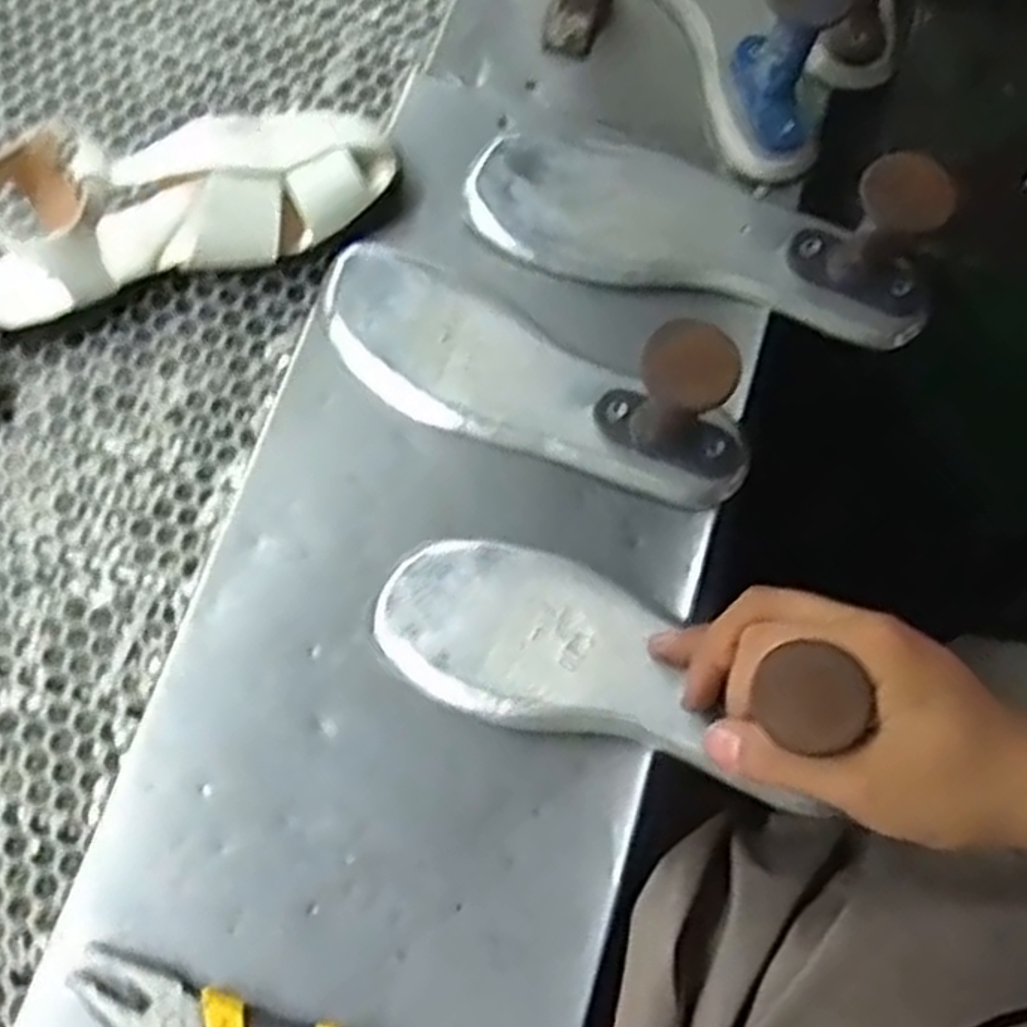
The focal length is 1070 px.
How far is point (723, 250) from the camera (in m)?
0.520
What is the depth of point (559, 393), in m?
0.491
